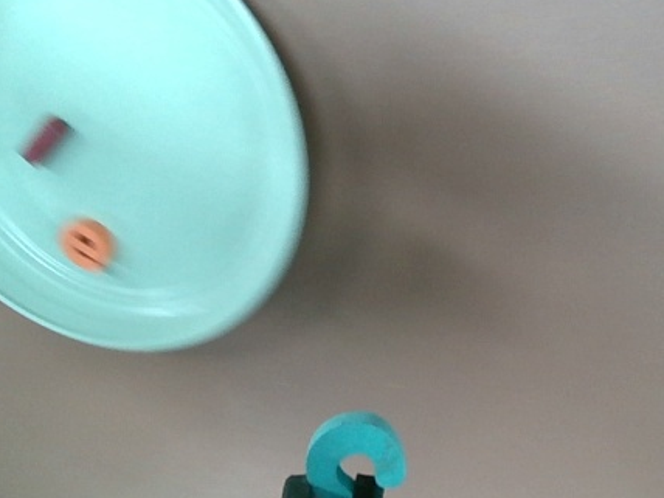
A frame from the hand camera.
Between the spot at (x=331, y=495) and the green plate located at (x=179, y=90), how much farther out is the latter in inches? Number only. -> 4.6
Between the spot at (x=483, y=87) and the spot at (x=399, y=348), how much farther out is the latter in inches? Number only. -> 2.2
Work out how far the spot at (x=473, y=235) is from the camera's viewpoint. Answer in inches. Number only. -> 10.8
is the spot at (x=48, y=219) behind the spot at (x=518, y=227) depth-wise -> yes
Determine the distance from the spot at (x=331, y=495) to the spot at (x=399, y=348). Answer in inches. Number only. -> 6.1
